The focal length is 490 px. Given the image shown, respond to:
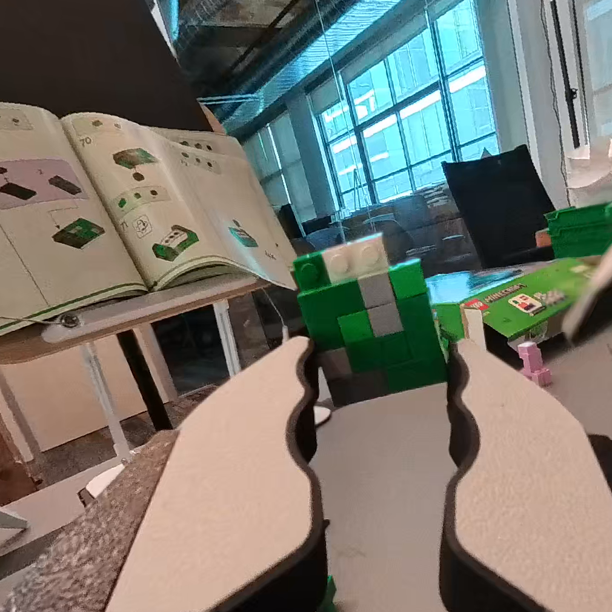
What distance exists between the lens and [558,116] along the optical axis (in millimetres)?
4106

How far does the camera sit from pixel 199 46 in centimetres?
517.9

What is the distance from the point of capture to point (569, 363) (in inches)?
17.96

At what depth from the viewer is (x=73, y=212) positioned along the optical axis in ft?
1.462

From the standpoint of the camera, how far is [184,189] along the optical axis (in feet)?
1.655

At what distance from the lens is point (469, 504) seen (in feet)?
0.233

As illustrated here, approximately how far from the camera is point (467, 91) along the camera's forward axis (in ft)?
15.742

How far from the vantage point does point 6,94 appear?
0.484 m

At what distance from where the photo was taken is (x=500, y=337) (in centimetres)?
53.3
